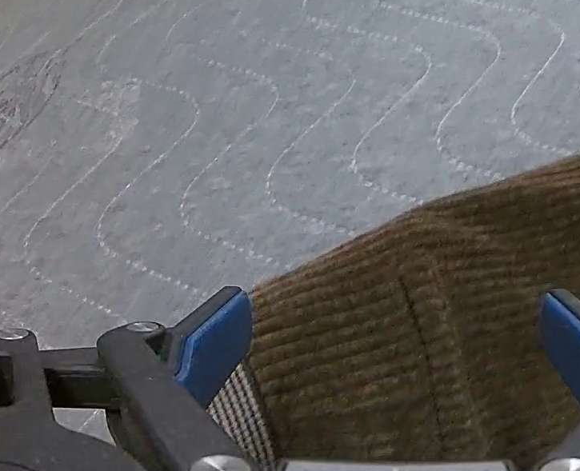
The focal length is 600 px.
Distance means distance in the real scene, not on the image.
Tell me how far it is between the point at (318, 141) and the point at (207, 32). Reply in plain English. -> In the real scene, the point at (318, 141) and the point at (207, 32) are separated by 5.7 inches, point to point.
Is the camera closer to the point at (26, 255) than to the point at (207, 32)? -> Yep.
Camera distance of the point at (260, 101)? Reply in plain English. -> The depth of the point at (260, 101) is 15.8 inches.
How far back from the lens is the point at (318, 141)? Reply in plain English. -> From the lens, the point at (318, 141) is about 14.9 inches away.
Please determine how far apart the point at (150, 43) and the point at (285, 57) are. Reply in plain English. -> From the point at (150, 43) to the point at (285, 57) it is 4.5 inches.
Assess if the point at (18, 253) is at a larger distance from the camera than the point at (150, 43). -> Nope.
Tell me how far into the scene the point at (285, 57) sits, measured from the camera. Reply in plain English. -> Judging by eye, the point at (285, 57) is 16.5 inches from the camera.
